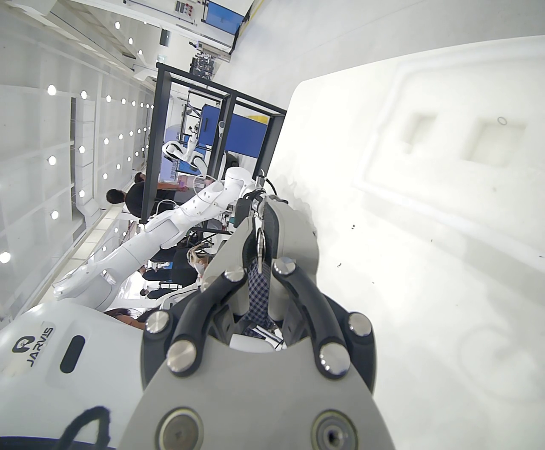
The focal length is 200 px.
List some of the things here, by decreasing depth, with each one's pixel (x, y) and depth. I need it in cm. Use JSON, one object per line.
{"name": "blue panel", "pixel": [218, 16], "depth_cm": 394.6}
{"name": "blue panel", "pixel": [245, 136], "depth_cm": 193.8}
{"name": "black metal frame", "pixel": [228, 97], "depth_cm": 102.3}

